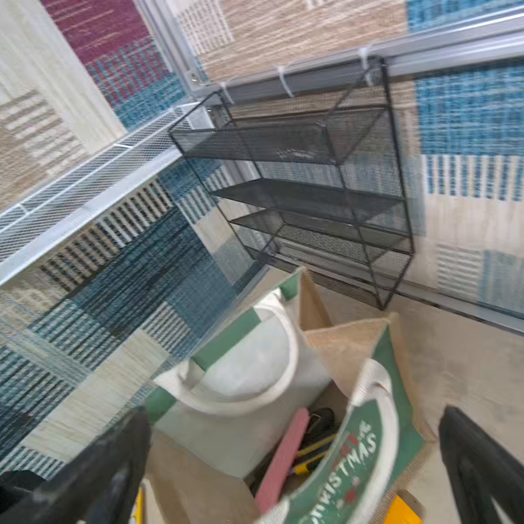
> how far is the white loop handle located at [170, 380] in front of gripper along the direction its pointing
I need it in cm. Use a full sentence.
Along the tool axis, the white loop handle located at [170, 380] sits beyond the tool tip by 16.1 cm.
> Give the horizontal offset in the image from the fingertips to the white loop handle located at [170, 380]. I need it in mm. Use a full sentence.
The lateral move that lines the hand up with the white loop handle located at [170, 380] is 133 mm to the left.
